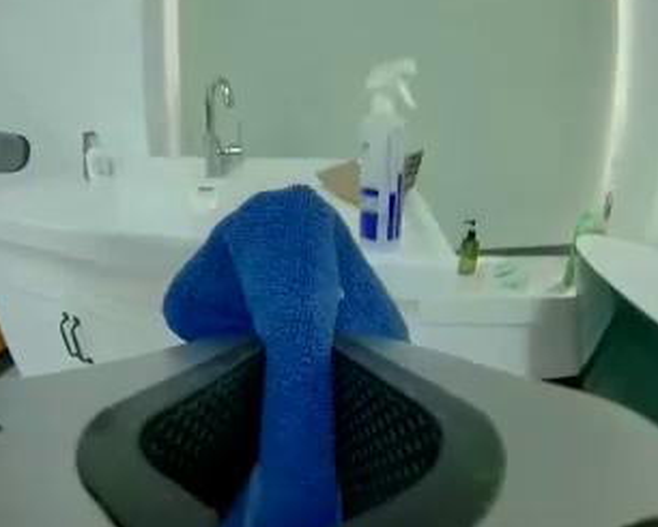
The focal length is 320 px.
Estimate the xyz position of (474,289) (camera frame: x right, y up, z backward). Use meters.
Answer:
(0.450, -0.094, -1.005)

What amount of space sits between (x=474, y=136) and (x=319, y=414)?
1.04 meters

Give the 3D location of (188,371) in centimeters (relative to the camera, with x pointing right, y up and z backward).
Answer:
(-3.4, -2.8, -7.7)

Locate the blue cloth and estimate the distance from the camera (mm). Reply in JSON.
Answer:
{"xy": [269, 263], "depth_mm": 99}

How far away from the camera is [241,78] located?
89.5cm

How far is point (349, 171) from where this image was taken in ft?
2.44

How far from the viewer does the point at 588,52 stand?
754 millimetres

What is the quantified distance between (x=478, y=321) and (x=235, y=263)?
3.456 ft

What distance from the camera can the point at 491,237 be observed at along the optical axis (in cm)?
107.8

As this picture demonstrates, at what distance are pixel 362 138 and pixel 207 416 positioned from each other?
38.9cm

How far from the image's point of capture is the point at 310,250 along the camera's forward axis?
10.0 centimetres

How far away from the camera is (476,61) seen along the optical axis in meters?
0.81

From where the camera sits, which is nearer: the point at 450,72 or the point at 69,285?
the point at 69,285

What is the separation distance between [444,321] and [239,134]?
0.86 metres

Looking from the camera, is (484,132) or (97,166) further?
(484,132)

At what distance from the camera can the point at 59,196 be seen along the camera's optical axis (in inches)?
23.23

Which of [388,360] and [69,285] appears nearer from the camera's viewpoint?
[388,360]

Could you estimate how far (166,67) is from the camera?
0.85 metres
